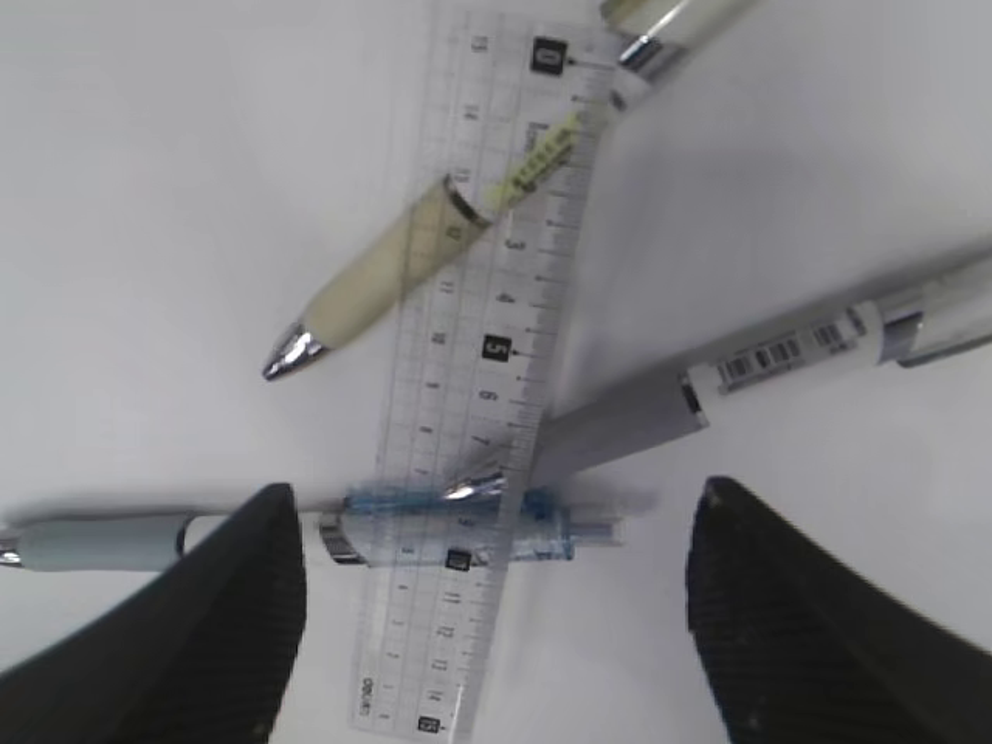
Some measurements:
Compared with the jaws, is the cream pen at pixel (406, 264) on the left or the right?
Should be left.
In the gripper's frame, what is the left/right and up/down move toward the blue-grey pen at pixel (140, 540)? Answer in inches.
It's 3.0 inches to the left and 1.4 inches down in the gripper's frame.
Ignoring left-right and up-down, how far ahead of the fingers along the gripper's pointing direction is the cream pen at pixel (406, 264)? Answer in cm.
That'd be 2.7 centimetres.
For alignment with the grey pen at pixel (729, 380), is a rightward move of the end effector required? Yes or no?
yes
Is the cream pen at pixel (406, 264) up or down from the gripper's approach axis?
For pointing at the cream pen at pixel (406, 264), the required vertical shift in the end effector's frame is up.
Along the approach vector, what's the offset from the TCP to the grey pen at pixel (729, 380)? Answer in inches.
That'd be 0.9 inches.
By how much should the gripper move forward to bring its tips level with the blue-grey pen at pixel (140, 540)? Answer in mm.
That'd be 38 millimetres.
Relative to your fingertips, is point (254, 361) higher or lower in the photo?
Point (254, 361) is higher in the photo.
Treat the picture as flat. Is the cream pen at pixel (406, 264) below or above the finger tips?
In the picture, the cream pen at pixel (406, 264) is above the finger tips.
